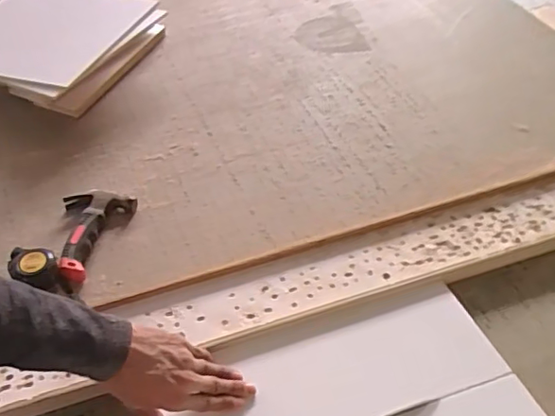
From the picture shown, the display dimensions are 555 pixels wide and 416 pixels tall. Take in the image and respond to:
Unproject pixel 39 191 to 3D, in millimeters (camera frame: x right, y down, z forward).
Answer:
(-365, -26, 826)

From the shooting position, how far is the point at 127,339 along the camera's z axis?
521mm

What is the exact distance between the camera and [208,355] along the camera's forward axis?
62.9cm

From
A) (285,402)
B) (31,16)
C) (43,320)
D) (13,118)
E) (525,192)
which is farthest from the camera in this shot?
(31,16)

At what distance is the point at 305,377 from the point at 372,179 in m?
0.364

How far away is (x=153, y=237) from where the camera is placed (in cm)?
79.9

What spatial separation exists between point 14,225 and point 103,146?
0.687ft

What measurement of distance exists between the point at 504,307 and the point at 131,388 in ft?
1.560

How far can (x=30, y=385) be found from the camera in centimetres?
60.4

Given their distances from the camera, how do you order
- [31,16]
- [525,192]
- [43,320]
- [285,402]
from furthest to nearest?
[31,16] > [525,192] > [285,402] > [43,320]

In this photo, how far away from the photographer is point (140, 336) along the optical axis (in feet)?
1.798

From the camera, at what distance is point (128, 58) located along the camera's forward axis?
1.043 metres

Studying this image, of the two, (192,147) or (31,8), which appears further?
(31,8)

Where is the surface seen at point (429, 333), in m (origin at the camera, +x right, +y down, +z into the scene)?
(0.175, 0.149, 0.689)

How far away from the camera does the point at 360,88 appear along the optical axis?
104.1cm

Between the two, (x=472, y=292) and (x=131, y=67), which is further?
(x=131, y=67)

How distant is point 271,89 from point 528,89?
0.456 metres

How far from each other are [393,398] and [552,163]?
47.5cm

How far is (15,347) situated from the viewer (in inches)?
18.07

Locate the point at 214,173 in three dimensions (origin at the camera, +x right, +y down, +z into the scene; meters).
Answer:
(-0.103, -0.053, 0.894)

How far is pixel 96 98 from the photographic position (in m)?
1.012

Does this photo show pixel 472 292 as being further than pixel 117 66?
No

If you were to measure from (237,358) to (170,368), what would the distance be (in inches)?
4.78
